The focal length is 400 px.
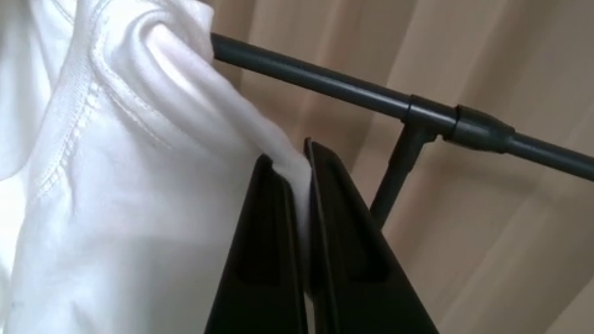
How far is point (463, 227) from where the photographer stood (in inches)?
25.88

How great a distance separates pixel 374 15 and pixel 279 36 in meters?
0.129

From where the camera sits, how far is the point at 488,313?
74.2 cm

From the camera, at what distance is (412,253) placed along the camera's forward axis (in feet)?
2.307

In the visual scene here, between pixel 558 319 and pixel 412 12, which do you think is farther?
pixel 558 319

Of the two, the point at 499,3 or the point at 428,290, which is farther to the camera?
the point at 428,290

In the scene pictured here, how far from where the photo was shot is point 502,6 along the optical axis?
1.581ft

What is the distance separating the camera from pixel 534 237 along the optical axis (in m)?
0.626

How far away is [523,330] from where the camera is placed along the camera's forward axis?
0.735 meters

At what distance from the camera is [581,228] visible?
1.949 feet

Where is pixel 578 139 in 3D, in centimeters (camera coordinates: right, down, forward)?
(36.1, -3.5, 53.3)

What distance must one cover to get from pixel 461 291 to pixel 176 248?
2.287 feet

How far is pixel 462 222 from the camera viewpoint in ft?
2.140

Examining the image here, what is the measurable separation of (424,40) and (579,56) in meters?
0.174

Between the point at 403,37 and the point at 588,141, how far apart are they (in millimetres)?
270

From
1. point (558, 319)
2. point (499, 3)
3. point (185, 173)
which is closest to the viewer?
point (185, 173)

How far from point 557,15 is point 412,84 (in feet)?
0.564

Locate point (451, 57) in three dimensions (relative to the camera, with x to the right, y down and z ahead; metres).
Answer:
(0.196, -0.140, 0.523)

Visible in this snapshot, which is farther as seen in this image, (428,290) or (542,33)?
(428,290)

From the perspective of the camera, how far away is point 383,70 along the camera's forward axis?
1.806 feet

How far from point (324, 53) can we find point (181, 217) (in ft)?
1.460

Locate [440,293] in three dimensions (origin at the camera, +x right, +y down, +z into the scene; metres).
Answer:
(0.264, 0.235, 0.746)

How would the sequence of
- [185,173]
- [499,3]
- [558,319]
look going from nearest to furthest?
[185,173], [499,3], [558,319]
